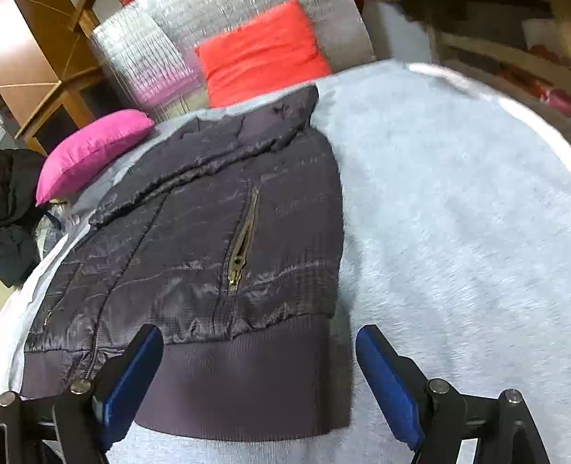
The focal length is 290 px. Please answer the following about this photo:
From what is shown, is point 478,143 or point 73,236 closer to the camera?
point 478,143

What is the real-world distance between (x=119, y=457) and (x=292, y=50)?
0.992 m

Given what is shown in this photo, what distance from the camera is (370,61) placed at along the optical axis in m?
0.894

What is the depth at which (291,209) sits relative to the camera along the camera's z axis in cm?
27.3

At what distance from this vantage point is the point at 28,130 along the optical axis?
32.94 inches

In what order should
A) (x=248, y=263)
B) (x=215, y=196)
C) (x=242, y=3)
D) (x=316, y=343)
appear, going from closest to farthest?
(x=316, y=343) < (x=248, y=263) < (x=215, y=196) < (x=242, y=3)

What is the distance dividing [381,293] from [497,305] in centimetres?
9.0

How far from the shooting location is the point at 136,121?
65.9 cm

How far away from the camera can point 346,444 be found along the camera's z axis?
0.136 meters

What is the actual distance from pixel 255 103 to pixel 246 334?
0.655 metres

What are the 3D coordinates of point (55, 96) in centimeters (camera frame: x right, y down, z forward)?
(-86.8, -54.8, 76.3)

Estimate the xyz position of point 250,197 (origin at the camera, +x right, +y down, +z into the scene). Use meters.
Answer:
(-0.040, -0.039, 0.331)

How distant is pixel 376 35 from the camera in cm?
84.8

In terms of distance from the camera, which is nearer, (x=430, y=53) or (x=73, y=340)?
(x=73, y=340)

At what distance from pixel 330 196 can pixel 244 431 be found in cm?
21.2

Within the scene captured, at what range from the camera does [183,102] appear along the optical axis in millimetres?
1062

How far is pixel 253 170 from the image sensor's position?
0.383 m

